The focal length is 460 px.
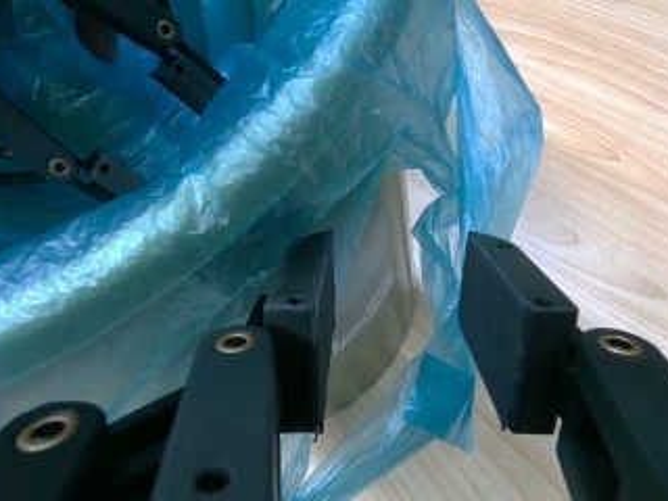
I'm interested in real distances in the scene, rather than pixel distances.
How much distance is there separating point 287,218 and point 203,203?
2.0cm

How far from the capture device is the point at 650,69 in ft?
0.969

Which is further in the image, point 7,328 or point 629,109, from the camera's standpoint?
point 629,109

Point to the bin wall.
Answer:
[372,282]

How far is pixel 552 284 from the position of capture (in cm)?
7.7

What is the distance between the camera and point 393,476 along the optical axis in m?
0.221

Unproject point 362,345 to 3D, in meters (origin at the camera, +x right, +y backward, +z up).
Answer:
(0.014, -0.222, -0.046)

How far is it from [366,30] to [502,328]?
6.4 cm

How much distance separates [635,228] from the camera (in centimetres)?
24.5

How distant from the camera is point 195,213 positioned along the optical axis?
3.18 inches

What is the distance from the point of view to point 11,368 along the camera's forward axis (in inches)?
3.16

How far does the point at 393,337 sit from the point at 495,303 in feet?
0.522

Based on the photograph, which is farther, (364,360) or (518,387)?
(364,360)

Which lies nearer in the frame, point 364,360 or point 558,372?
point 558,372

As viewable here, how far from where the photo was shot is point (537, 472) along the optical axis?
0.667 feet

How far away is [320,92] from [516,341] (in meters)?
0.069

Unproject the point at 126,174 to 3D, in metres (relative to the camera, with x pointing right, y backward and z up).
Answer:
(-0.064, -0.144, 0.024)

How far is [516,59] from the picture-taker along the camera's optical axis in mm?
334
